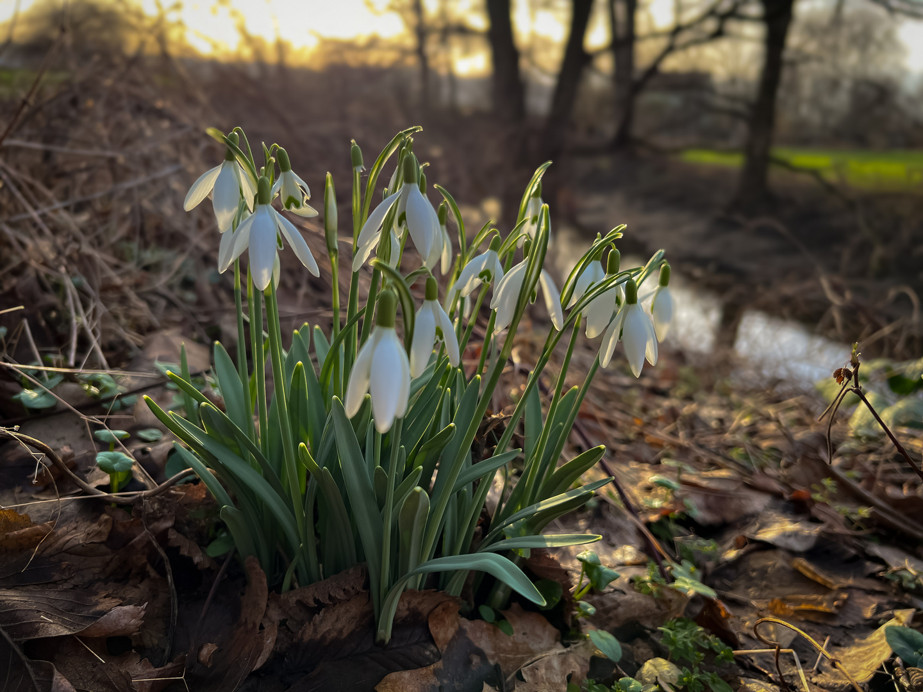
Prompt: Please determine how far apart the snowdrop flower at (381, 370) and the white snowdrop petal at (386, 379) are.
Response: 0.3 centimetres

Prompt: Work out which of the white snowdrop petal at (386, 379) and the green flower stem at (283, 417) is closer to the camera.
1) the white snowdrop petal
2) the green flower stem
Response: 1) the white snowdrop petal

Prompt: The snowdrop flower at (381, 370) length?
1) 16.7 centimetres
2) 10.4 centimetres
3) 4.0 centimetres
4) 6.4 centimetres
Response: 3) 4.0 centimetres

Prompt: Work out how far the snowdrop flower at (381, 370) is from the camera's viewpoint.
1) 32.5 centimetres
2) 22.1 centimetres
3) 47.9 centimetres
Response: 2) 22.1 centimetres

